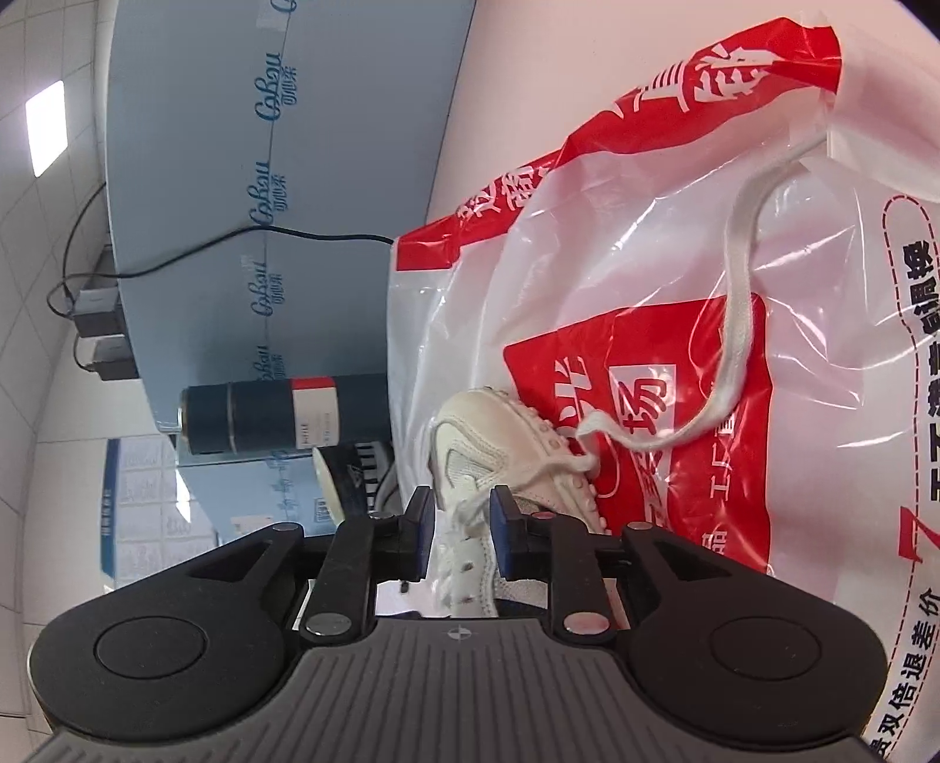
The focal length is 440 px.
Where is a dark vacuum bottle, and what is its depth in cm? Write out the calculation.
Location: (285, 414)
Edges: (282, 379), (286, 450)
Span in the image = sqrt((286 - 282)^2 + (450 - 379)^2) = 71 px
True span ≈ 6.3 cm
Depth = focal length * true span / span in the image = 440 * 6.3 / 71 = 39.0 cm
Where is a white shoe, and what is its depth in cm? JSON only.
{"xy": [487, 441], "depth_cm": 17.4}
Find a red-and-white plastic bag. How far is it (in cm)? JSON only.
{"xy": [573, 287], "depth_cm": 19.1}
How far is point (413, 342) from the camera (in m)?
0.31
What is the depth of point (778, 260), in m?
0.10
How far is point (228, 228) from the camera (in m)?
0.31
